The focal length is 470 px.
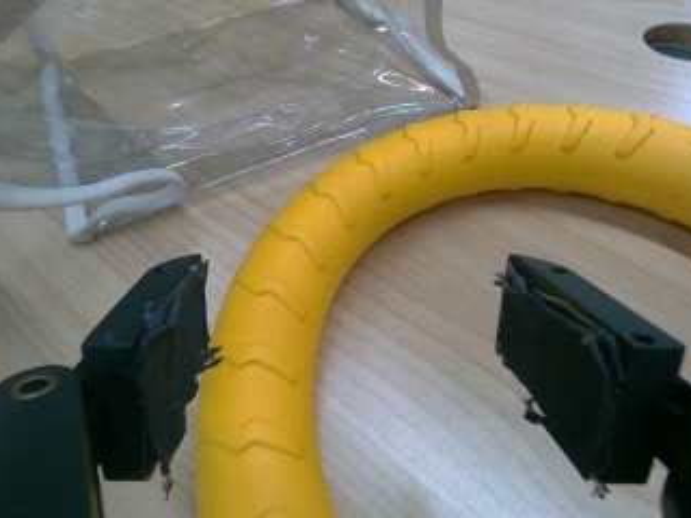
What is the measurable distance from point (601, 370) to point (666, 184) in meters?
0.174

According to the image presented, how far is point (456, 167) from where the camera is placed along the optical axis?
0.210 m

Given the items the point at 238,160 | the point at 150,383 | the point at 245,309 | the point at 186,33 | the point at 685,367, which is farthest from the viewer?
the point at 186,33

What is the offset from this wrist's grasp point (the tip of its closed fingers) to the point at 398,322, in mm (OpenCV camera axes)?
(21, 19, 88)

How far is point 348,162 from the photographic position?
203 mm

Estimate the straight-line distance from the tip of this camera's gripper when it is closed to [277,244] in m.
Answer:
0.070

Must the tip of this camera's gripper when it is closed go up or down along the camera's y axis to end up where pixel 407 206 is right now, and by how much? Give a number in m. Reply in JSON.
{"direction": "up", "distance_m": 0.032}

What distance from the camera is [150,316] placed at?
7.4cm

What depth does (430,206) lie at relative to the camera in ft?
0.732

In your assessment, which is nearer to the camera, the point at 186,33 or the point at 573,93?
the point at 573,93

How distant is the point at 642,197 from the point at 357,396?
0.505 feet

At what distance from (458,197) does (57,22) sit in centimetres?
37.7

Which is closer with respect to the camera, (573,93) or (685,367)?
(685,367)

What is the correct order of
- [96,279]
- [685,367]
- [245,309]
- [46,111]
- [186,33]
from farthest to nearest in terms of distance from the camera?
1. [186,33]
2. [46,111]
3. [96,279]
4. [685,367]
5. [245,309]

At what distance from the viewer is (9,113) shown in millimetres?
307

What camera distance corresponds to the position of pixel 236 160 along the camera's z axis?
26.7cm

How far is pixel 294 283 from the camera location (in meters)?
0.168

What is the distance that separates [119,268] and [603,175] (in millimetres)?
229

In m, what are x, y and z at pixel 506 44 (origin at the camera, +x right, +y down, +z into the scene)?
(0.111, -0.149, 0.334)

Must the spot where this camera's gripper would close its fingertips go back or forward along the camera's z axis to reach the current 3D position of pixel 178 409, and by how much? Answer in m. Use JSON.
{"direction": "back", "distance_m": 0.033}

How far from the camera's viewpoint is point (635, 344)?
0.228 feet

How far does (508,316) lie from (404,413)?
0.094 m

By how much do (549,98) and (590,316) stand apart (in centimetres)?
25.7

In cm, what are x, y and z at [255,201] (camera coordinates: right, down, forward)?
(-4.8, -3.0, 24.8)

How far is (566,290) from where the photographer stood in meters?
0.085

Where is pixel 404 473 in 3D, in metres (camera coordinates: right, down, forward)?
(0.020, 0.075, 0.165)

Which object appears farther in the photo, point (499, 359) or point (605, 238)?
point (605, 238)
